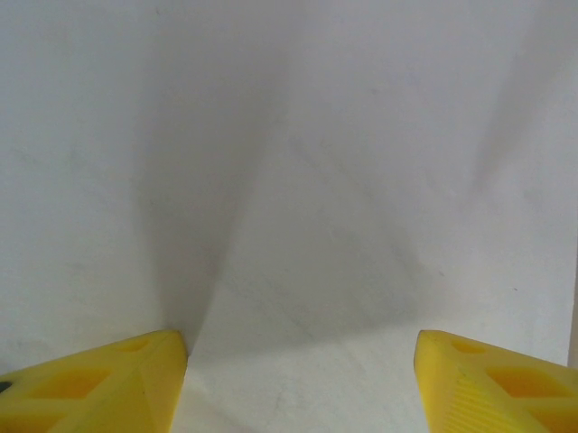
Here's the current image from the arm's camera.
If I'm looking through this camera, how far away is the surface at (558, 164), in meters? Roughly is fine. approximately 0.10 meters
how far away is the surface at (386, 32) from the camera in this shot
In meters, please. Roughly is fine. approximately 0.09 meters
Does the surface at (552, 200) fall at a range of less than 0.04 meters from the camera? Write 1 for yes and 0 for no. 0
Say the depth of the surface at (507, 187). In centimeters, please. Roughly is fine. approximately 10 centimeters
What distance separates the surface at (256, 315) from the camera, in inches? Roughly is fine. approximately 4 inches
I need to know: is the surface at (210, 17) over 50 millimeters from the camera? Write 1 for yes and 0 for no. 1
